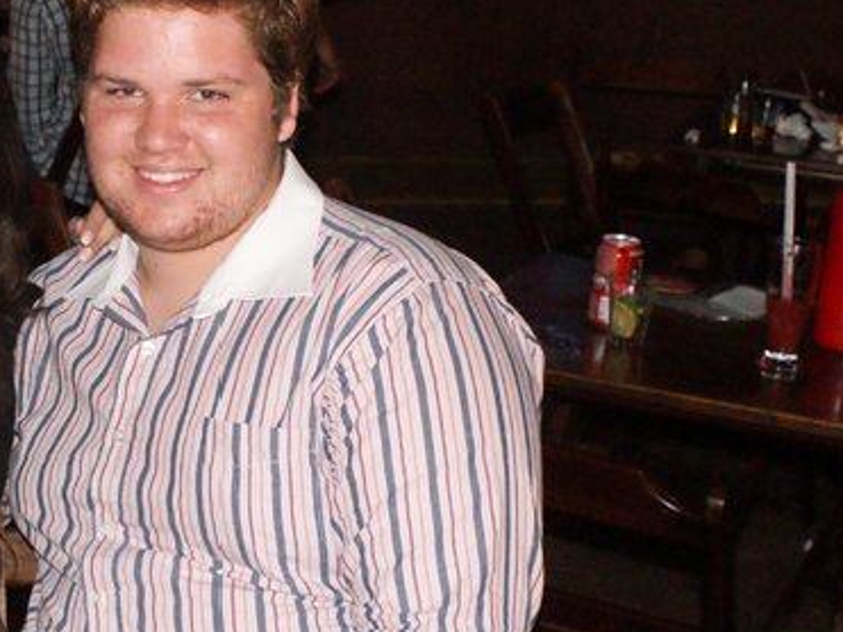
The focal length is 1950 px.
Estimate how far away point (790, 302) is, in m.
2.702
